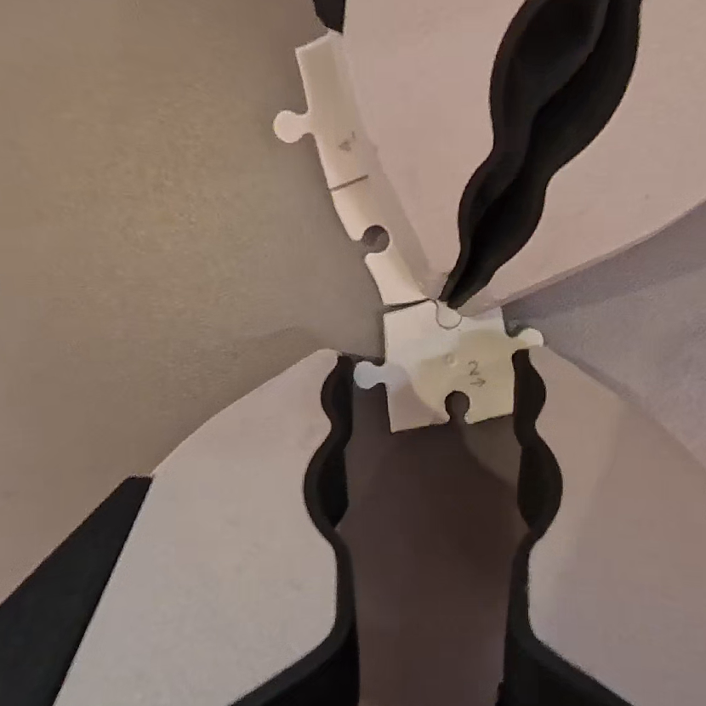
Judging by eye, the point at (92,231) is 156 mm from the camera.
From the viewpoint of this photo, the point at (492,314) is 142 mm away.
Looking through the camera, the point at (177,21) is about 151 mm away.
The Euclidean distance from the point at (213,624) to the point at (661,577) measures 50 mm.
Relative to the camera, the point at (484,647) sits at a depth of 148 mm.
